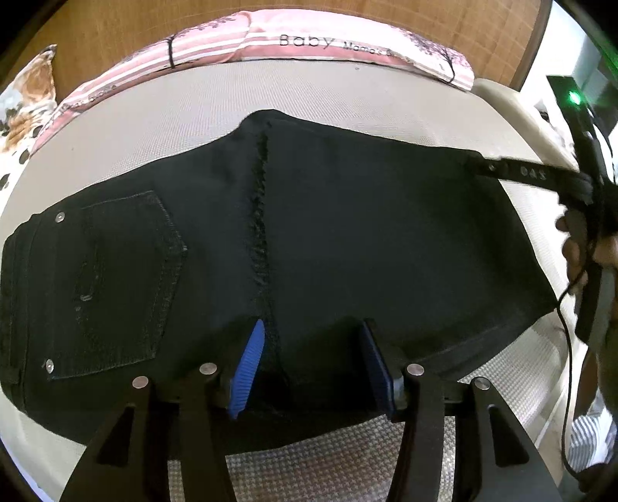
Now find how far the stitched five-sided back pocket at [128, 281] is from the point at [446, 185]. Measure in centimetres. Leave out the unit. Answer: 25.4
Estimate depth: the point at [428, 90]. Measure in centimetres. Leave out the unit. Answer: 32.9
Say whether the stitched five-sided back pocket at [128, 281] sits closer to the lens than the point at [430, 84] does. Answer: Yes.
